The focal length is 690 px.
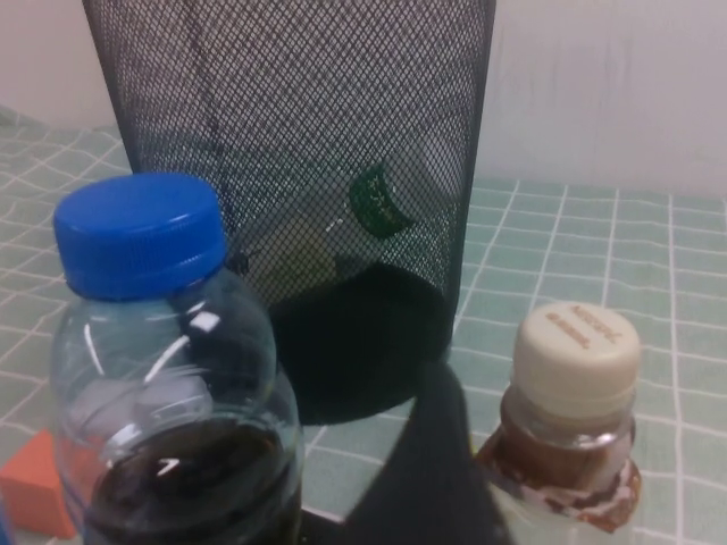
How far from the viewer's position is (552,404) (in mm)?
271

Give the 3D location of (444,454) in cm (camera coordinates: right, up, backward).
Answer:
(1.0, -2.1, -8.5)

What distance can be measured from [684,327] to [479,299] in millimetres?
138

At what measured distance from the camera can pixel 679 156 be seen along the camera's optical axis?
61.4 centimetres

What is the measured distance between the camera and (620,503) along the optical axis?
11.33 inches

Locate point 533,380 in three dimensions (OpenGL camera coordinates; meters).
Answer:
(0.068, -0.037, -0.274)

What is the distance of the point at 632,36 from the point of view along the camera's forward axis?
570mm

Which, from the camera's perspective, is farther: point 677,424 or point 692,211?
point 692,211

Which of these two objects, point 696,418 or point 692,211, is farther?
point 692,211

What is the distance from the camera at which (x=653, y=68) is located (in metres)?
0.576

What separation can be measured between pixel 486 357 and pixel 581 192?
11.53 inches

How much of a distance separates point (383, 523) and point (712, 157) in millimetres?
632

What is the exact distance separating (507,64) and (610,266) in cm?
20.4

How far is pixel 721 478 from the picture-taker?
353 millimetres

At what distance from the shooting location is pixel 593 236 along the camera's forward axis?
0.587m

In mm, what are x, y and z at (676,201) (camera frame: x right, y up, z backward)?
(290, 79, -640)

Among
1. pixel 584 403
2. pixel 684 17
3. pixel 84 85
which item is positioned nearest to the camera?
pixel 584 403

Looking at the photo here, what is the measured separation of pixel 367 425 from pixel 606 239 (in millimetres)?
303

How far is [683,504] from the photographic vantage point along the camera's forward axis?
339mm

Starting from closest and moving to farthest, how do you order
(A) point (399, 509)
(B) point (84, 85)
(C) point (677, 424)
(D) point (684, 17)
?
(A) point (399, 509)
(C) point (677, 424)
(D) point (684, 17)
(B) point (84, 85)

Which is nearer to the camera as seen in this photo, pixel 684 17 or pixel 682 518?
pixel 682 518

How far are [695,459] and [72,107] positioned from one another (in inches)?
29.57

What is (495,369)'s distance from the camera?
0.431m
